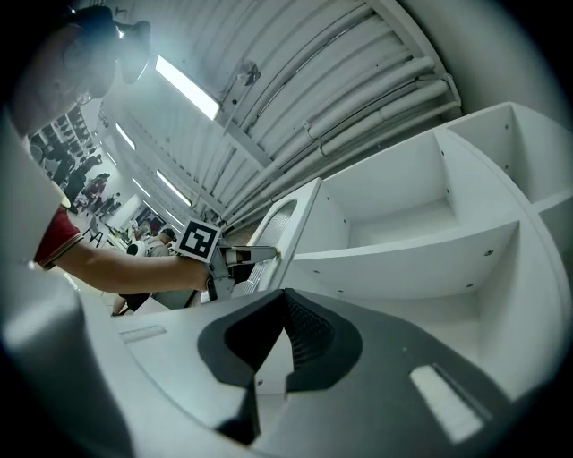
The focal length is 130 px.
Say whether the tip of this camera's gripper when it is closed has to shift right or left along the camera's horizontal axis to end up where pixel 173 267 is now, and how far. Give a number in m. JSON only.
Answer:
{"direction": "left", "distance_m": 0.198}

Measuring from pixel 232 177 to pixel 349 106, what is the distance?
2.016m

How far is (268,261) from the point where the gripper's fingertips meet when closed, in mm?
230

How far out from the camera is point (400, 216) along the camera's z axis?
40.4 centimetres

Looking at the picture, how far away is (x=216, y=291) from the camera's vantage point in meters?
0.217

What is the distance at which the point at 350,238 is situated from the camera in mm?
522

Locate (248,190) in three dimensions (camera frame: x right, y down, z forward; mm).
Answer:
(-481, -428, 1616)

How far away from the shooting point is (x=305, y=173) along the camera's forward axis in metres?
1.205

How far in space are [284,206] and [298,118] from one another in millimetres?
1129

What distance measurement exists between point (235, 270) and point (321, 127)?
100.0 cm

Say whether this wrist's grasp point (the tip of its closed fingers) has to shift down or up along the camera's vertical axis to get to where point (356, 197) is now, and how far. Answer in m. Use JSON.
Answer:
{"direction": "up", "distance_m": 0.157}

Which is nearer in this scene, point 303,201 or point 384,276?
point 384,276

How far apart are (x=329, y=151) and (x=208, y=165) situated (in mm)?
2196

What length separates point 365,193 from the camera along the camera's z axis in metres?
0.434

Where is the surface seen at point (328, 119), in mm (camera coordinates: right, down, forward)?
(271, -704, 743)

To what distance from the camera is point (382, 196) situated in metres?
0.410

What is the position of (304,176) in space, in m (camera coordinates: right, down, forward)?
(0.165, -0.458, 1.222)

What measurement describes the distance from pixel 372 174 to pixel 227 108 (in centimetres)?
174.7

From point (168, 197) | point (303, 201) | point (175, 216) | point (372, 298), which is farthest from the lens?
point (175, 216)

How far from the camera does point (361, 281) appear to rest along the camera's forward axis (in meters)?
0.254

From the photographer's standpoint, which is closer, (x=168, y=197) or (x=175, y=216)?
(x=168, y=197)

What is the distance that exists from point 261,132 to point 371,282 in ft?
5.606

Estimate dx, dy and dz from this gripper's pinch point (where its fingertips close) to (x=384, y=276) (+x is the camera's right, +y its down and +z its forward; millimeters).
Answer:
(186, 42, 103)

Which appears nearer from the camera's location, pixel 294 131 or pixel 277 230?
pixel 277 230

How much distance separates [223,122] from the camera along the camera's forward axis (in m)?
1.243

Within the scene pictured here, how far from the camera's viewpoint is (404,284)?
7.94 inches

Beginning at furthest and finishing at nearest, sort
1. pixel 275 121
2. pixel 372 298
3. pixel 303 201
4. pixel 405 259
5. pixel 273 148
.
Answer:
pixel 273 148
pixel 275 121
pixel 303 201
pixel 372 298
pixel 405 259
